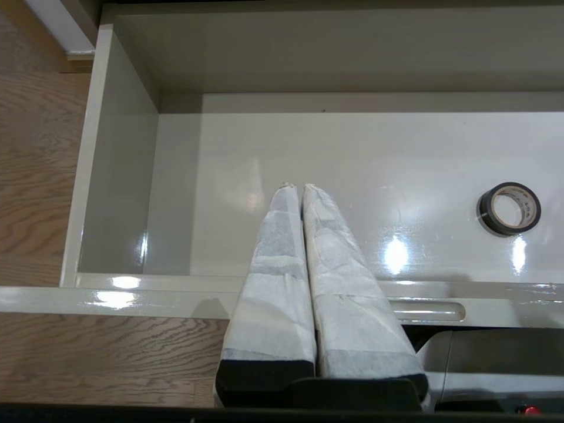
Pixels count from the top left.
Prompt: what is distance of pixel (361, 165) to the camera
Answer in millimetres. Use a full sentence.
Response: Along the camera's viewing axis, pixel (361, 165) is 510 mm out.

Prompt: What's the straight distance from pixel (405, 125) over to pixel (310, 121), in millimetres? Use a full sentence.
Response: The segment joining pixel (405, 125) and pixel (310, 121) has a length of 127 mm.

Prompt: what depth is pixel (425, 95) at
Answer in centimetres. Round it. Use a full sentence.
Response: The distance from the camera to pixel (425, 95) is 53 cm.

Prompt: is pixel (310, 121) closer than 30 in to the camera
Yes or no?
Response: Yes

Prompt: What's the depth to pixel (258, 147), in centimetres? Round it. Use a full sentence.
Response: The camera is separated from pixel (258, 147) by 52 cm.

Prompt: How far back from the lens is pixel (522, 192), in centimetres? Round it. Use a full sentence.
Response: Seen from the camera, pixel (522, 192) lies at a depth of 47 cm.

